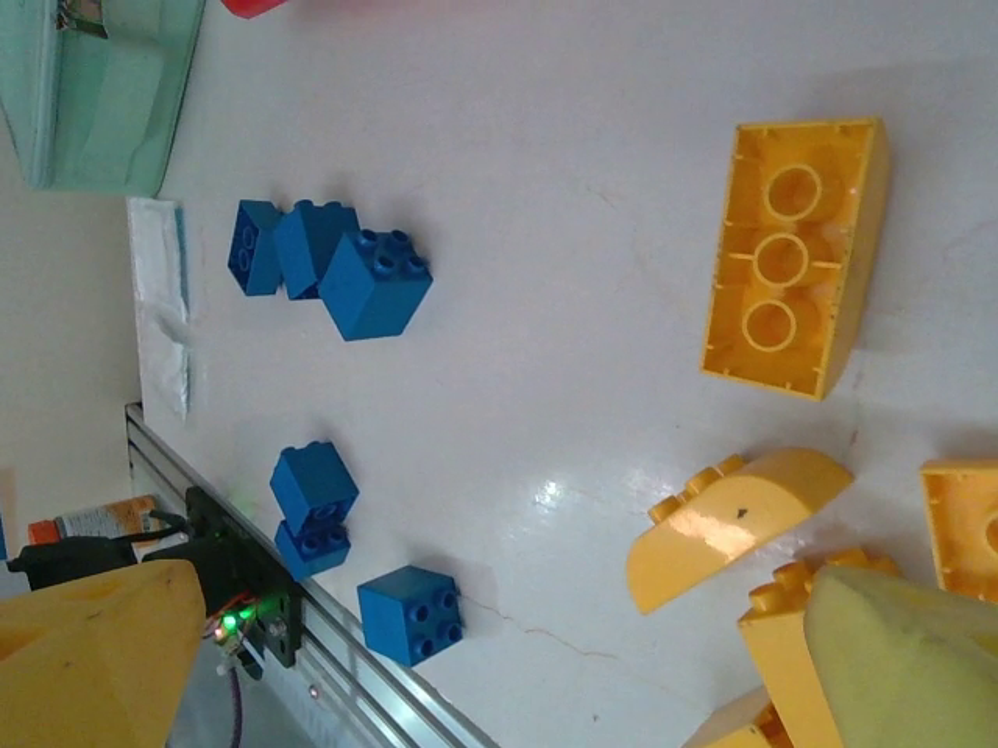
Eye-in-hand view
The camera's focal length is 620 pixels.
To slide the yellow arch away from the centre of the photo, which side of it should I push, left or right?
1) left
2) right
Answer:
1
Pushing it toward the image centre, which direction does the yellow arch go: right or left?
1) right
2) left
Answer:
2
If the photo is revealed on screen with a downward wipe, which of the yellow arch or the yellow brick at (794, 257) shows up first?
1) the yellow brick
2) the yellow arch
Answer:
1
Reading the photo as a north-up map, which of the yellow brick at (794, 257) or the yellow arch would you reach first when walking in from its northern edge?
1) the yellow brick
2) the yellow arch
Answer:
1
